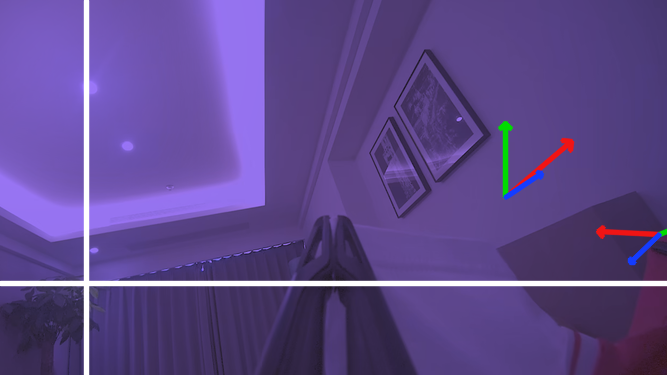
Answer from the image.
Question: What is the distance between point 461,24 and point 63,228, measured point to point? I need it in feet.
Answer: 12.9

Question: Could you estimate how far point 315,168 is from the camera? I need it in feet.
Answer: 9.1

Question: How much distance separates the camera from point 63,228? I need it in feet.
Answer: 8.6

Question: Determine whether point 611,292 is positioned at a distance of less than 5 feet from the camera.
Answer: Yes

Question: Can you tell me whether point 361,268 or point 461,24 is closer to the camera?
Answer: point 361,268

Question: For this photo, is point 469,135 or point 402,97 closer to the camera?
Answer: point 469,135

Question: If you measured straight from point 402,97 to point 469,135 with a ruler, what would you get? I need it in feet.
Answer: 1.9

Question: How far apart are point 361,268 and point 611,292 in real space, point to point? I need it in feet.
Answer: 3.0

